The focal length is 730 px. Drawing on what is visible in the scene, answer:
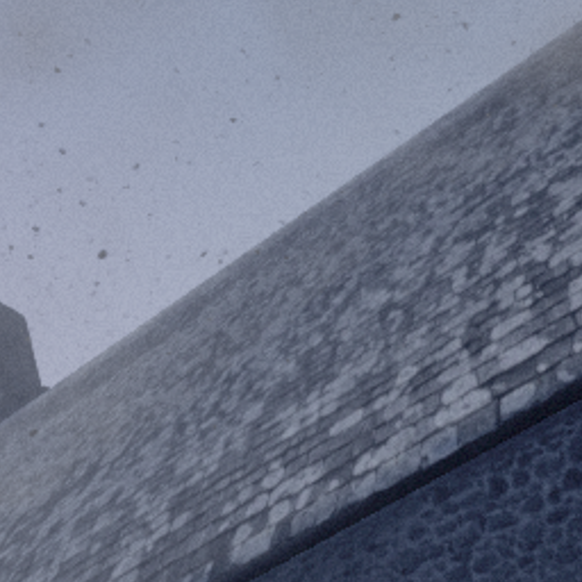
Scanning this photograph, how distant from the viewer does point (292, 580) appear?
9.43m

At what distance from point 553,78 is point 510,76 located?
1.83m

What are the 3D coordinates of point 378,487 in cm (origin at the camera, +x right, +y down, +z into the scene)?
(103, 206, 858)

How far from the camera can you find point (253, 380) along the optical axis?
12.9 m

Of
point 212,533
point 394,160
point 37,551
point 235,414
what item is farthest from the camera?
point 394,160

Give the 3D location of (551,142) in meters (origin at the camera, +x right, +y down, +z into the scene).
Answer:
(4.10, -2.32, 10.85)

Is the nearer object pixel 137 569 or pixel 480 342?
pixel 480 342

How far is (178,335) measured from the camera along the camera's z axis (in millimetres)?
18082

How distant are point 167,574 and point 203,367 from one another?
4.84 meters

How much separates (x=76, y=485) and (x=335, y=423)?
7.05 meters

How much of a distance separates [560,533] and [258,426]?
5.18 m

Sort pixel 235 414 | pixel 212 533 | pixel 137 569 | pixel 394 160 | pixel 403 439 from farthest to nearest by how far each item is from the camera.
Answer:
pixel 394 160 > pixel 235 414 > pixel 137 569 > pixel 212 533 > pixel 403 439

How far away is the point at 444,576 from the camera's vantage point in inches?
327

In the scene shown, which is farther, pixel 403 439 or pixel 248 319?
pixel 248 319

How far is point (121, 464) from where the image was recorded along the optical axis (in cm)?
1450

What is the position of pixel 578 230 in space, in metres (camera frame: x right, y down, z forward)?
(3.64, -0.73, 8.82)

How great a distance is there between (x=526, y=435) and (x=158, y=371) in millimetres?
10620

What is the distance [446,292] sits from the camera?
33.6ft

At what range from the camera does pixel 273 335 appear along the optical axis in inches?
536

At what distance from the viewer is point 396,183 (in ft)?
48.3

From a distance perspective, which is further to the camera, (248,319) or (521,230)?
(248,319)

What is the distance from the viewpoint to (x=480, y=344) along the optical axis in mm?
8868

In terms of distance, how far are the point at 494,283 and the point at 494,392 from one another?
1.86 meters
